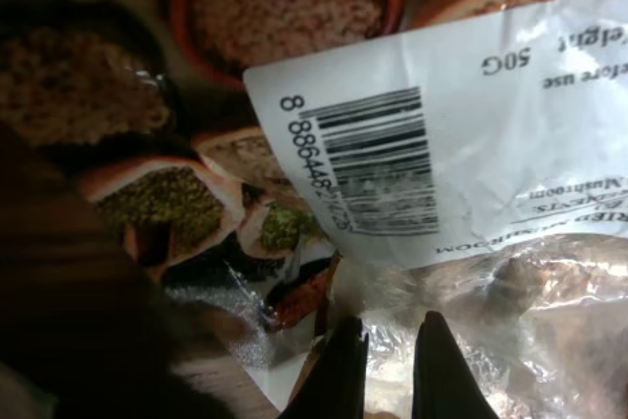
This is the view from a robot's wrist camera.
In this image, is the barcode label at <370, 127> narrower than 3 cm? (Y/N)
Y
